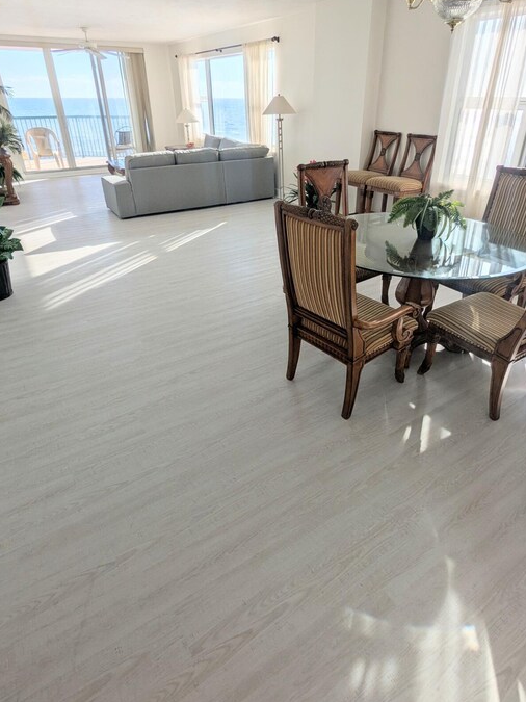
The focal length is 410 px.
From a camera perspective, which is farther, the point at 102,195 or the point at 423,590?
the point at 102,195

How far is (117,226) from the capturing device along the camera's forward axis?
5.08 metres

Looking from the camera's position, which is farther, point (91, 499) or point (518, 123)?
point (518, 123)

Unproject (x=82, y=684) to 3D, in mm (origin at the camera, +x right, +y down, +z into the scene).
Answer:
(-492, 910, 1232)

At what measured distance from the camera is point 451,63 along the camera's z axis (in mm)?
3536

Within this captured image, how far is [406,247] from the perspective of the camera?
7.20ft

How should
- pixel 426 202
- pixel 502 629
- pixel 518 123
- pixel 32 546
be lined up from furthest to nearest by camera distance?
pixel 518 123, pixel 426 202, pixel 32 546, pixel 502 629

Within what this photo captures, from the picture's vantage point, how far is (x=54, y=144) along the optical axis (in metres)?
8.19

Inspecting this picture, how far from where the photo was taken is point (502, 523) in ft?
5.10

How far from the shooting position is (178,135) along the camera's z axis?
8973 mm

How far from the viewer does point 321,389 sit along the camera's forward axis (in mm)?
2261

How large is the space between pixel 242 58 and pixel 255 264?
471cm

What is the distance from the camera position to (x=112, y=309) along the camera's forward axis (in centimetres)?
318

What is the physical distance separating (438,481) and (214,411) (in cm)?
110

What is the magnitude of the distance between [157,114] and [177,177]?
179 inches

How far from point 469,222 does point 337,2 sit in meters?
3.59

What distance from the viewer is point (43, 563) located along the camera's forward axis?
153 centimetres

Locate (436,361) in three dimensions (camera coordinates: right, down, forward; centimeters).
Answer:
(107, 5, 246)

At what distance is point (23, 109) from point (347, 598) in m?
9.93

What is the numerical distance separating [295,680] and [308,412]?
1.09 m

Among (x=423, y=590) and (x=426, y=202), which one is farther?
(x=426, y=202)

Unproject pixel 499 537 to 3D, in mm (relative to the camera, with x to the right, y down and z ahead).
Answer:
(869, 674, 1512)

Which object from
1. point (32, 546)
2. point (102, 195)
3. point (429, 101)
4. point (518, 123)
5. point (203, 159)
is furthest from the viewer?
point (102, 195)
